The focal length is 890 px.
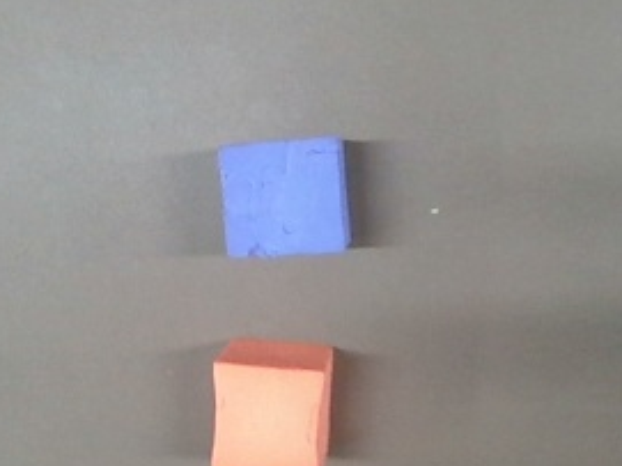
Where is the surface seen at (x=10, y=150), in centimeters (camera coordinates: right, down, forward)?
(-17.8, -4.9, 52.7)

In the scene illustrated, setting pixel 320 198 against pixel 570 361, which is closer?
pixel 320 198

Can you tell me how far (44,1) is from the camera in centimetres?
51.5

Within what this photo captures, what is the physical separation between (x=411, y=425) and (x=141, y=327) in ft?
0.56

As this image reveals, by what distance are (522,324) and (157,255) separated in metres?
0.22

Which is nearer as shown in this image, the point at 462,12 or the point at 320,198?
the point at 320,198

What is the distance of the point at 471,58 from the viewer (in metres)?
0.50

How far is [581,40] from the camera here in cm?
49.0

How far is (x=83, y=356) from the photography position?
0.54 meters

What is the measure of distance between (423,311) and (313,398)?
0.09 m

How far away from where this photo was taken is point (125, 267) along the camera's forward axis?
0.53m

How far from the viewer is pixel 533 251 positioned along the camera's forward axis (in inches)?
19.87

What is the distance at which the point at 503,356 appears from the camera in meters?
0.51

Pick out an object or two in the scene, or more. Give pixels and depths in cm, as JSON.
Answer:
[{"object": "orange block", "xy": [271, 414], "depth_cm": 47.3}, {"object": "purple cube", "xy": [281, 198], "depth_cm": 45.7}]

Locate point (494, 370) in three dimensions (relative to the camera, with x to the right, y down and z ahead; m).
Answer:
(0.106, 0.080, 0.514)

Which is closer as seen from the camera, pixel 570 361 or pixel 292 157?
pixel 292 157

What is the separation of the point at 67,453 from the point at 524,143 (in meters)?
0.33

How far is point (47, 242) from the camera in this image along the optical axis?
1.742 feet
